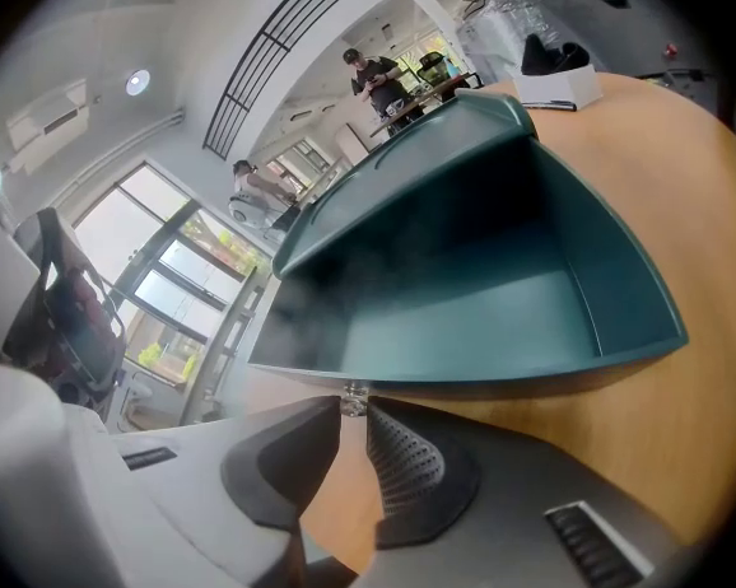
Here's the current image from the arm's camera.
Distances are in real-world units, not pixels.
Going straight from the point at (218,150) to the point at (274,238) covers 345.3 cm.
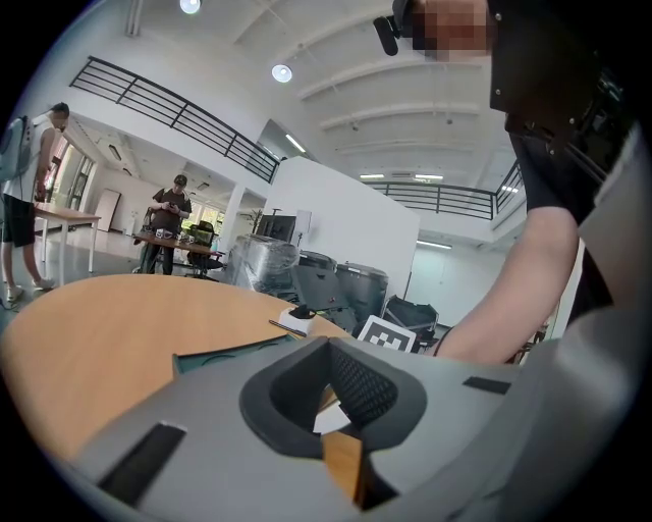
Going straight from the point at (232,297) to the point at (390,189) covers 583.7 cm.
